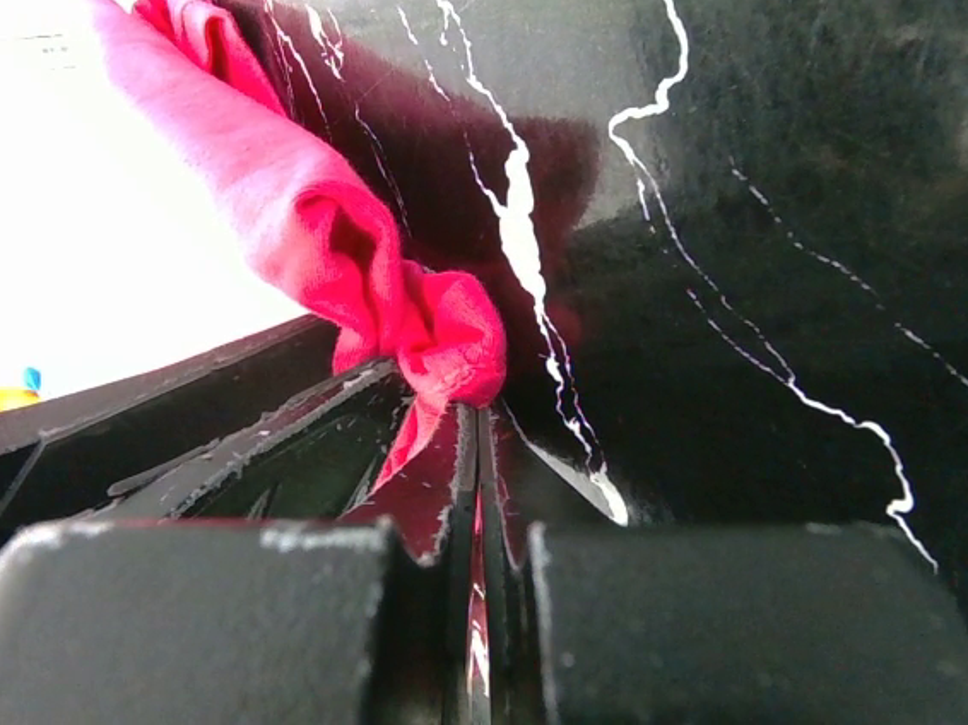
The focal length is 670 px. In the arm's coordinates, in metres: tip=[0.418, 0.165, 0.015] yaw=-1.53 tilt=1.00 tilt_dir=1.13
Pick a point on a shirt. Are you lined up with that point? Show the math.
Shirt: at (300, 221)
Where the gripper would land, going straight down: (477, 409)
Gap right in the picture ≈ -0.021 m
Gap up in the picture ≈ 0.043 m
Picture right, in the arm's axes = (cos(yaw), sin(yaw)) = (cos(-1.53), sin(-1.53)) = (0.041, -0.999)
Picture up, in the arm's axes = (-sin(yaw), cos(yaw)) = (0.999, 0.041)
Move = gap right * picture right + gap up * picture up = -0.021 * (0.041, -0.999) + 0.043 * (0.999, 0.041) = (0.042, 0.023) m
Target = tip + move = (0.418, 0.165) + (0.042, 0.023) = (0.460, 0.188) m
Distance to move = sqrt(0.042^2 + 0.023^2) = 0.048 m
Lined up (within 0.02 m)? 0.048 >= 0.02, so no
